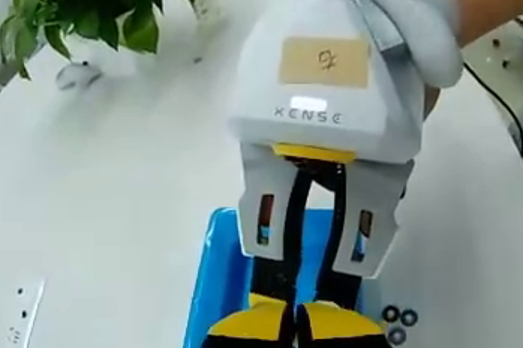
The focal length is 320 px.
Prompt: Picture-wise, does getting the tan label to the blue container at column 221, row 293 require moving it down or up?
Response: down

Prompt: In the photo, is the tan label further right or further left than the blue container at column 221, row 293?
Response: right

Prompt: What depth direction, closer to the camera or farther from it, takes the tan label to the blue container at column 221, row 293?
Response: farther

